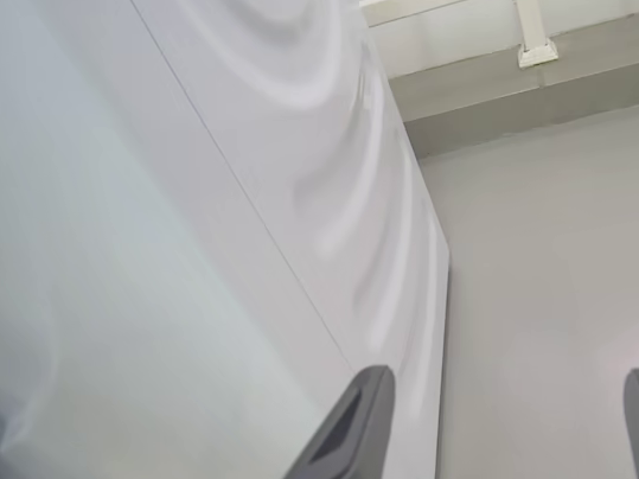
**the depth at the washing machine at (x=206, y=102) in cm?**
About 33.4 centimetres

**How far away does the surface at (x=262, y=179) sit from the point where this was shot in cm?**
About 36.7 centimetres

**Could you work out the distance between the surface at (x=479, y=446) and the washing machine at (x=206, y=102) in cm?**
About 38.4 centimetres

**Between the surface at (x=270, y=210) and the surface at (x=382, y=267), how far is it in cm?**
About 18.2 centimetres

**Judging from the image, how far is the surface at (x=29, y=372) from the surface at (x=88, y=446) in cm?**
About 6.4 centimetres

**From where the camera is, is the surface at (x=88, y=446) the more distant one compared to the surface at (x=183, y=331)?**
Yes

